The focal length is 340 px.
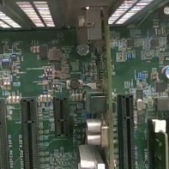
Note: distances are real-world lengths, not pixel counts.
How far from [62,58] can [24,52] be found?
0.025 meters

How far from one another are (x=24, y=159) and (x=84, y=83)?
0.204ft

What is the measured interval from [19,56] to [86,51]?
0.044m

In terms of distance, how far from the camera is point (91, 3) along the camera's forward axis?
0.134 metres

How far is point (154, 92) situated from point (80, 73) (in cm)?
5.0

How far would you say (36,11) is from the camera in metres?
0.145

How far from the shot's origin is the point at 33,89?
0.713 feet

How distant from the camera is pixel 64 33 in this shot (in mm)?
217

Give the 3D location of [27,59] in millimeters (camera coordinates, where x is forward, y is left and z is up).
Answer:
(216, 36, 16)

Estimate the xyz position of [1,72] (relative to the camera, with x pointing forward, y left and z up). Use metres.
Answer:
(0.216, 0.054, 0.008)

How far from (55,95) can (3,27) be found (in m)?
0.055

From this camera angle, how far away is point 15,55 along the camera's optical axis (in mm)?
216

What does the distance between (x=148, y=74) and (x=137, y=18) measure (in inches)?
1.78

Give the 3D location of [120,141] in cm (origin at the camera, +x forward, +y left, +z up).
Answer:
(21.8, -2.3, -3.6)

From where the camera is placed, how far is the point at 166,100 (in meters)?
0.219

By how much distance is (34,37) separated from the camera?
21.6cm

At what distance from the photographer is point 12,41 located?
215 mm

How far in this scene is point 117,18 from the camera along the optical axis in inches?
7.12
